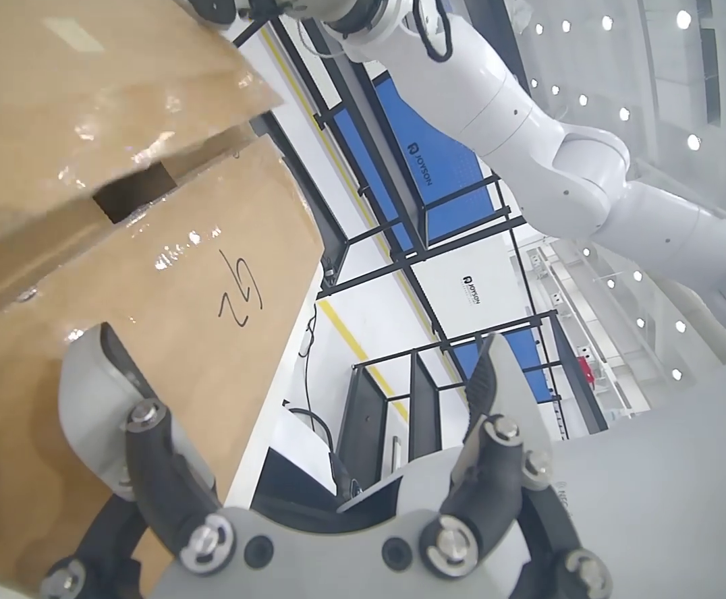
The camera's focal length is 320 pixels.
Query: The spot at column 392, row 334 or the spot at column 321, row 375, which one's closer?
Result: Comparing the spot at column 321, row 375 and the spot at column 392, row 334, the smaller distance from the camera belongs to the spot at column 321, row 375.
Query: Am I right that the spot at column 388, row 315 is closer to the camera than the spot at column 322, row 307, or not? Write 1 for yes and 0 for no.
Result: 0
Query: If I drew a straight line from the spot at column 109, row 421 to the spot at column 322, row 307, how long would it be? Roughly is fine.
Result: A string stretched from the spot at column 109, row 421 to the spot at column 322, row 307 would measure 1.8m.
Query: From where this photo was taken, how far away is the spot at column 278, row 377? Roughly is fine.
Result: The depth of the spot at column 278, row 377 is 0.2m.
